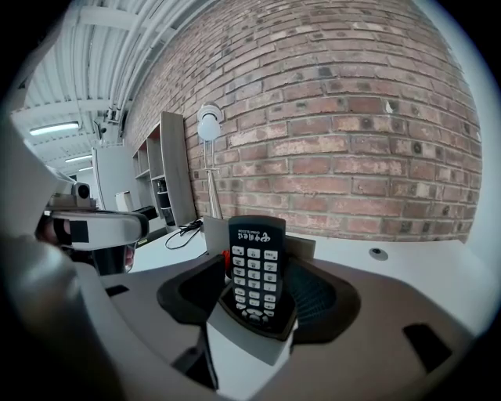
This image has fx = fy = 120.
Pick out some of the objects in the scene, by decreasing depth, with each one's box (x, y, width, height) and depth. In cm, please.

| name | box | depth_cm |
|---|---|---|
| black cable | [164, 219, 39, 31] | 48.9 |
| grey wooden shelf unit | [133, 112, 63, 114] | 47.3 |
| white desk lamp | [197, 103, 26, 116] | 22.5 |

